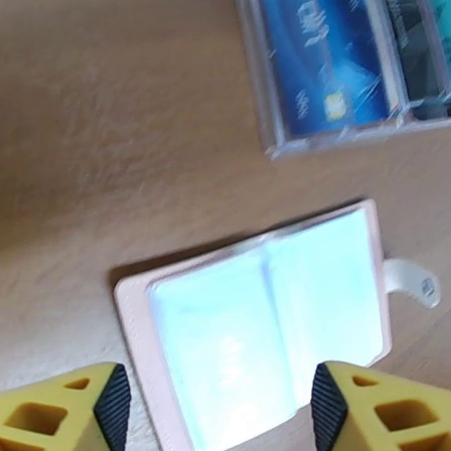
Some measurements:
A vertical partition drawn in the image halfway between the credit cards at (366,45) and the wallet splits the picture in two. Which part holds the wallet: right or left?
left

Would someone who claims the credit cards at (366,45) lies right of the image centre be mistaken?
no

